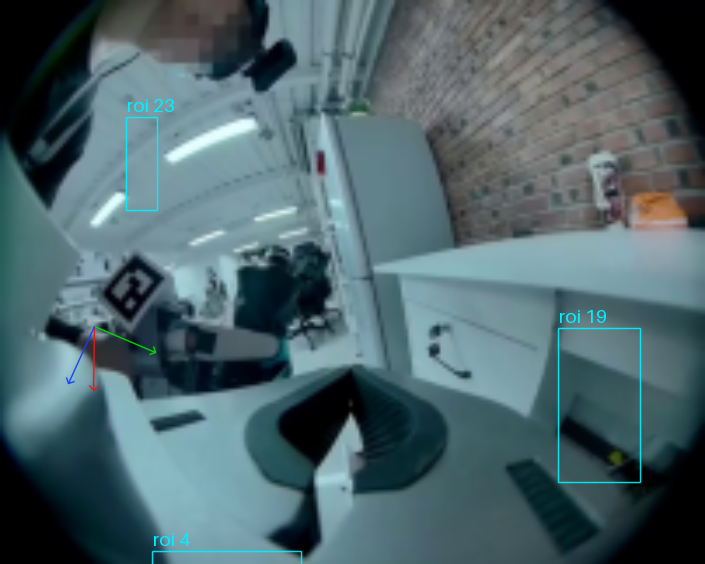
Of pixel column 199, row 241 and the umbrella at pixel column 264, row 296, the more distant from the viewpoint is pixel column 199, row 241.
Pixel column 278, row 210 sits 3.55 metres from the camera.
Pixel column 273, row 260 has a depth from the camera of 0.22 metres.
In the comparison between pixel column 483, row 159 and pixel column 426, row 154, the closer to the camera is pixel column 483, row 159.
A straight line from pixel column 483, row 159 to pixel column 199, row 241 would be 5.48 metres long.
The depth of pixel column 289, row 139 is 2.00 metres.
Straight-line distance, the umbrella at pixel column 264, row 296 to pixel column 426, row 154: 0.98 metres.
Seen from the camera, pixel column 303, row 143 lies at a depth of 1.88 metres.
